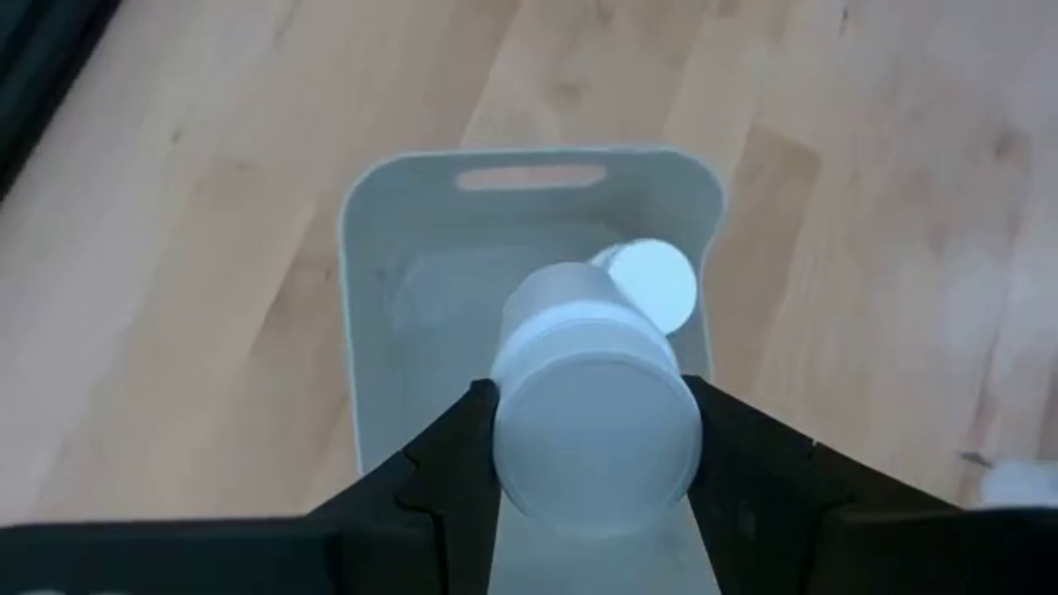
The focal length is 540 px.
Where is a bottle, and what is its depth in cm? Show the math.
Location: (648, 281)
Edge pixels: (624, 245), (692, 313)
Size in pixels = √((692 − 624)² + (313 − 245)²) = 96 px
Actual size ≈ 3.5 cm
Depth = focal length × actual size ÷ size in pixels = 540 × 3.5 ÷ 96 = 19.7 cm
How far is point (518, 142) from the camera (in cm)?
26.2
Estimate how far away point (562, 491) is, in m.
0.087
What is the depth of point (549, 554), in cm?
24.4
